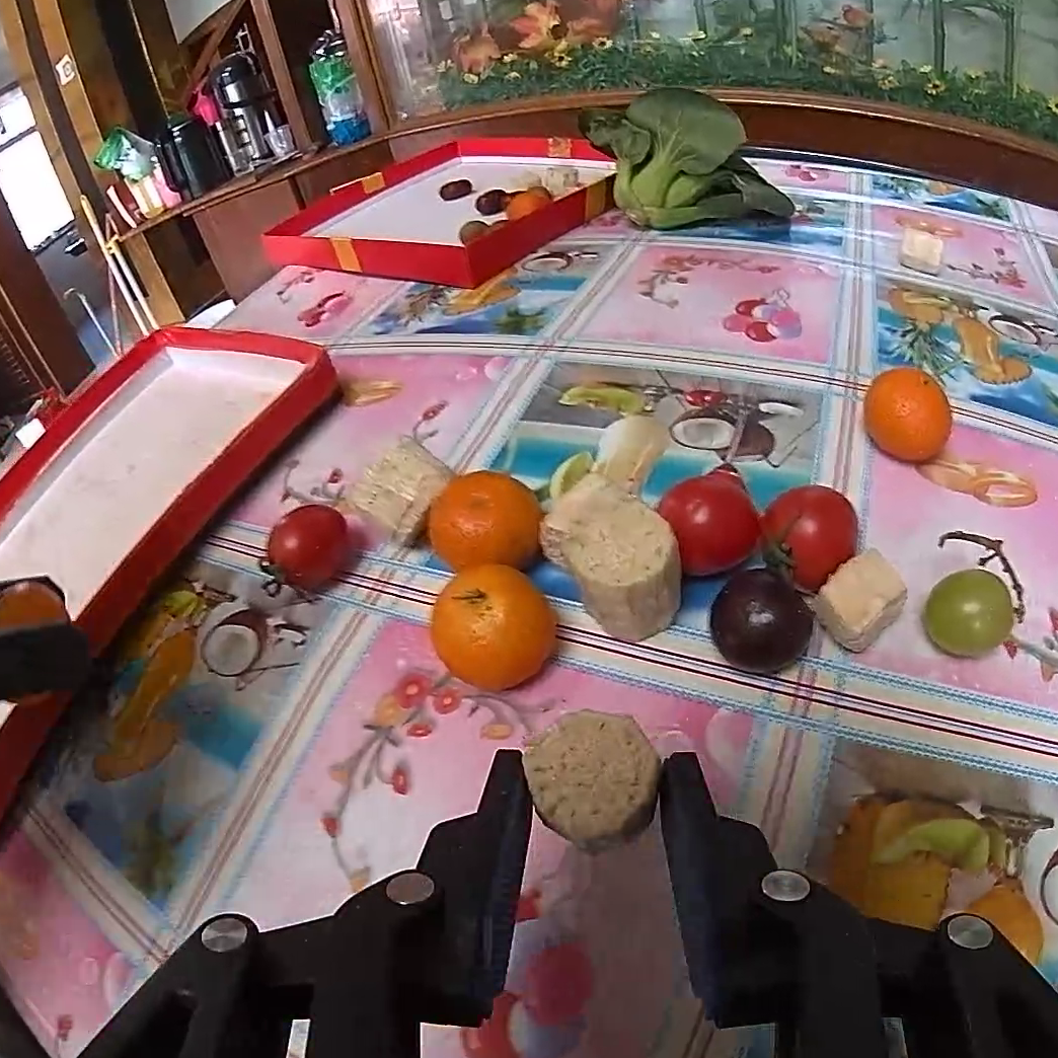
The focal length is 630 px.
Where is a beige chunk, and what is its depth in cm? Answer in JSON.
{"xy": [594, 764], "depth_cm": 11.0}
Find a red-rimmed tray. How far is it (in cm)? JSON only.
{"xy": [160, 440], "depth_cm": 29.2}
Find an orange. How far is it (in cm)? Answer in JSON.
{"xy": [904, 407], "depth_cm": 19.7}
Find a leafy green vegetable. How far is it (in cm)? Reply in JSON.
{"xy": [673, 142], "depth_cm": 32.1}
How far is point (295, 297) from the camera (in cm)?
38.8
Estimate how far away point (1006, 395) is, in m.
0.23
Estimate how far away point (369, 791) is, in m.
0.17
